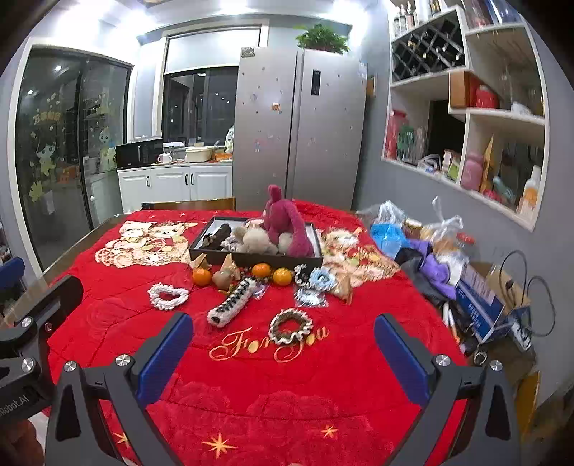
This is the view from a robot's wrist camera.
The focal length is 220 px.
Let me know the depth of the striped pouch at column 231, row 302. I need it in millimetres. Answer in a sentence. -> From where the picture was taken, the striped pouch at column 231, row 302 is about 368 millimeters away.
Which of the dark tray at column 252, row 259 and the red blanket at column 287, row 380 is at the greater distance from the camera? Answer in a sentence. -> For the dark tray at column 252, row 259 versus the red blanket at column 287, row 380, the deeper object is the dark tray.
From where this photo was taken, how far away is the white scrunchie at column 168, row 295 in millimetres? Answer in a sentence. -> From where the picture was taken, the white scrunchie at column 168, row 295 is about 389 millimeters away.
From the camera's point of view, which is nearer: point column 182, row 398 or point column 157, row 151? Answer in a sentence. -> Of point column 182, row 398 and point column 157, row 151, the shallower in depth is point column 182, row 398.
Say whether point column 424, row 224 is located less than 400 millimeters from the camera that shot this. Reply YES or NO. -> NO
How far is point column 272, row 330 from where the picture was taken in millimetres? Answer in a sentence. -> In camera coordinates, point column 272, row 330 has a depth of 334 millimeters.
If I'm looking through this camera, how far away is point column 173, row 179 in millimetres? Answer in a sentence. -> The depth of point column 173, row 179 is 1855 millimeters.
